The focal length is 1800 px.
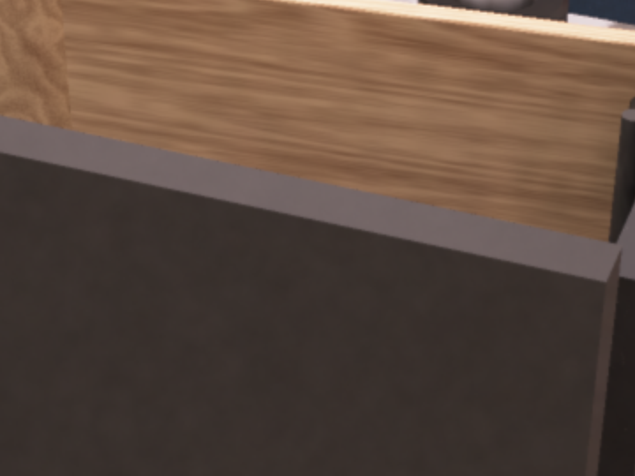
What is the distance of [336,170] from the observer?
2.996 feet

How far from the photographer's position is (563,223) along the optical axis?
0.895 m

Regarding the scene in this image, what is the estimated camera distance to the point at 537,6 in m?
1.189

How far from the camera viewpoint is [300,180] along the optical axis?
1.800 ft

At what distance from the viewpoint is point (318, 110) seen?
897 millimetres

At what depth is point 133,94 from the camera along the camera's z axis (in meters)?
0.920

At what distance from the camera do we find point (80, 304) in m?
0.584
